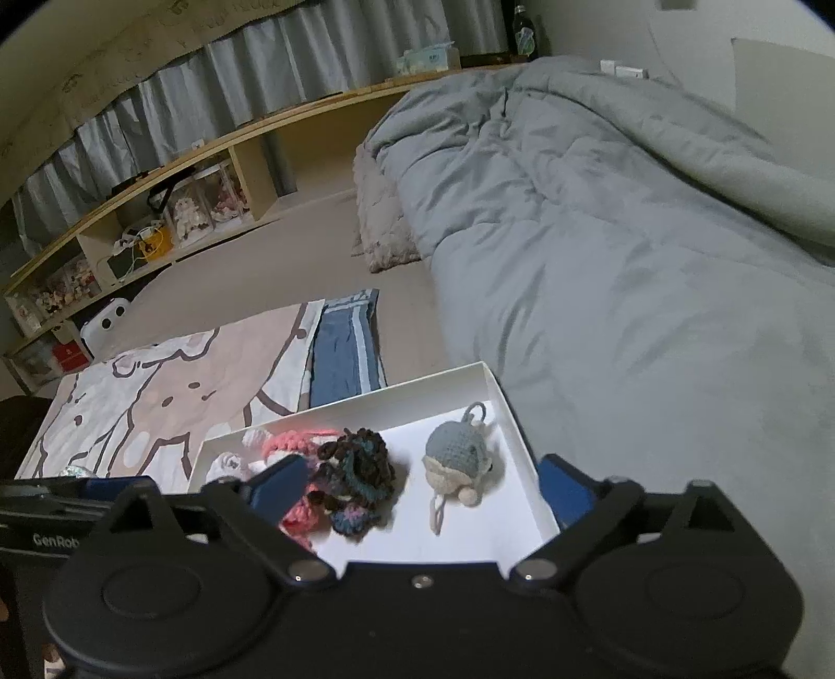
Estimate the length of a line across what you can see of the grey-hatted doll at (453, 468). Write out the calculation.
Physical size: about 5.3 cm
Edges: (426, 471), (492, 464)
Apparent size = sqrt((492 - 426)^2 + (471 - 464)^2) = 66 px
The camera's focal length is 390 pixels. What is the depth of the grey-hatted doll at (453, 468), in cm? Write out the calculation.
Depth = focal length * physical size / apparent size = 390 * 5.3 / 66 = 31.3 cm
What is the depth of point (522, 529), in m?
0.276
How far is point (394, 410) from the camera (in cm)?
37.7
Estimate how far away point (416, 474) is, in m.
0.339
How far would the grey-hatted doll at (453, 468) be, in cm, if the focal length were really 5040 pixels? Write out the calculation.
Depth = focal length * physical size / apparent size = 5040 * 5.3 / 66 = 404.7 cm
